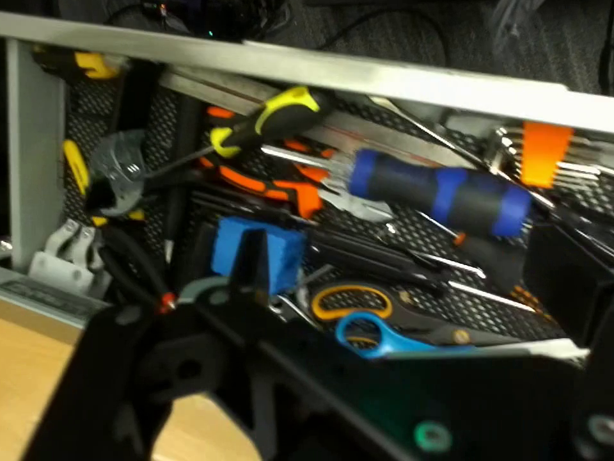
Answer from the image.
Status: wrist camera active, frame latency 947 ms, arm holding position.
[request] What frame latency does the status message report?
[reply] 947 ms
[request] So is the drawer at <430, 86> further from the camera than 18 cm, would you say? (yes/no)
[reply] yes
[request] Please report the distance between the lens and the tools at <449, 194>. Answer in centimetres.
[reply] 30.4
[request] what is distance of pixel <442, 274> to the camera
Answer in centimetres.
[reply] 33.0
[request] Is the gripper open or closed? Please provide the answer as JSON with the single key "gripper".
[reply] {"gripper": "open"}
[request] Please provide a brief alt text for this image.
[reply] Robot gripper above a drawer of assorted hand tools
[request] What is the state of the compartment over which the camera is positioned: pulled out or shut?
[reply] Pulled out
